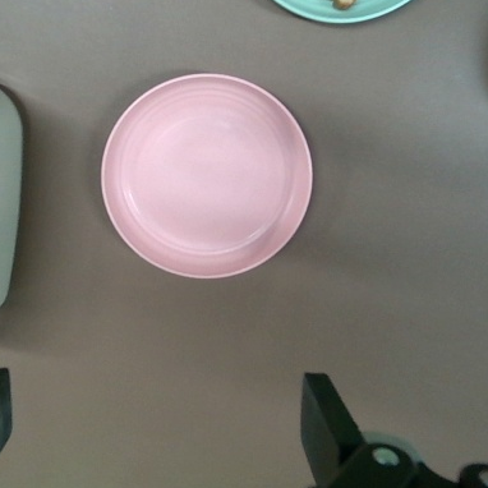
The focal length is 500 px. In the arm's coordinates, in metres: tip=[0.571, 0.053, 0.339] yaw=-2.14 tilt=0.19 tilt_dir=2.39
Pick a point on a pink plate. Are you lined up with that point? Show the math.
Pink plate: at (207, 162)
Going straight down, the gripper lands at: (188, 182)
Offset right in the picture ≈ 0.018 m
Offset up in the picture ≈ 0.020 m
Picture right, in the arm's axes = (cos(yaw), sin(yaw)) = (cos(-2.14), sin(-2.14)) = (-0.539, -0.842)
Picture up, in the arm's axes = (-sin(yaw), cos(yaw)) = (0.842, -0.539)
Move = offset right × picture right + offset up × picture up = 0.018 × (-0.539, -0.842) + 0.020 × (0.842, -0.539) = (0.007, -0.026) m
Goal = tip + move = (0.571, 0.053) + (0.007, -0.026) = (0.578, 0.027) m
Length of the move = √(0.007² + (-0.026)²) = 0.027 m
Lined up (within 0.02 m)? 0.027 ≥ 0.02, so no
